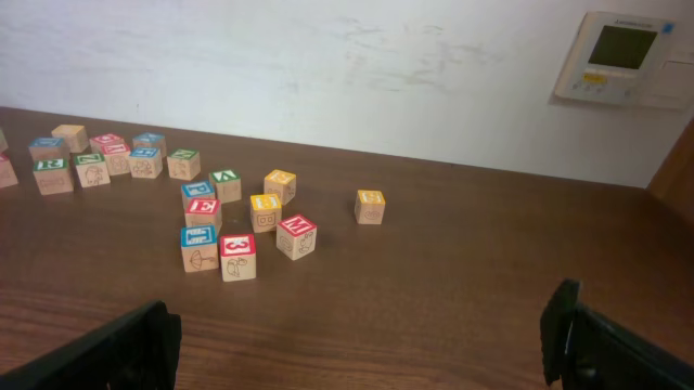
- more remote of the spot at pixel x=50, y=28 and the spot at pixel x=80, y=329: the spot at pixel x=50, y=28
- measured depth of the spot at pixel x=221, y=60: 55 cm
- estimated depth of the spot at pixel x=354, y=236: 41 cm
- Distance (the spot at pixel x=80, y=329, the spot at pixel x=50, y=28): 52 cm
